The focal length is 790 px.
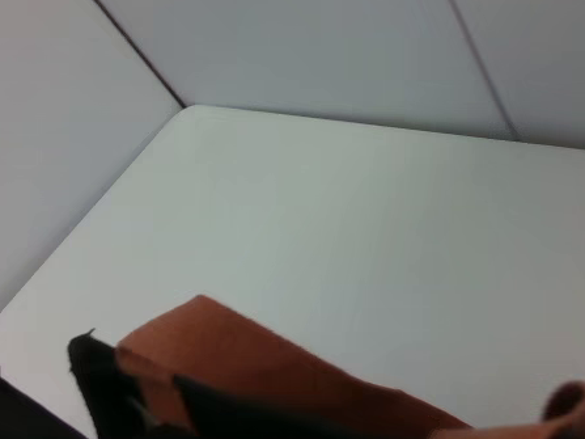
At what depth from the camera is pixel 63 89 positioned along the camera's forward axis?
2.555 feet

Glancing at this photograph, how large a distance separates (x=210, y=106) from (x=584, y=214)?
439 millimetres

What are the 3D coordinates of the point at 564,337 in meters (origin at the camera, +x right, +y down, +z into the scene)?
(0.145, 0.063, 0.420)

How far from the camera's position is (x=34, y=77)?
0.761m

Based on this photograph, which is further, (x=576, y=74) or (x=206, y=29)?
(x=206, y=29)

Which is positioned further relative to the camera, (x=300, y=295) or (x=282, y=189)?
(x=282, y=189)

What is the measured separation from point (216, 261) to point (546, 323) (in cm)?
27.8

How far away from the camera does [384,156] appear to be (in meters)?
0.603

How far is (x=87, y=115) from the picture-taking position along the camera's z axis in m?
0.798

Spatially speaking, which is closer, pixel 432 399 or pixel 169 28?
pixel 432 399

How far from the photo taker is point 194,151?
2.499 feet

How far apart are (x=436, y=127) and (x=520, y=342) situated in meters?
0.215

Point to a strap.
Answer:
[283,374]

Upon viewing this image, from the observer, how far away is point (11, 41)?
0.741 m

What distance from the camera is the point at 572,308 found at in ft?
1.406

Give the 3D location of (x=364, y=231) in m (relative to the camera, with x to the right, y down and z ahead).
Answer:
(0.051, 0.008, 0.559)

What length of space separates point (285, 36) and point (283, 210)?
13.7cm

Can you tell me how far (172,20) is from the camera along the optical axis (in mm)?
710
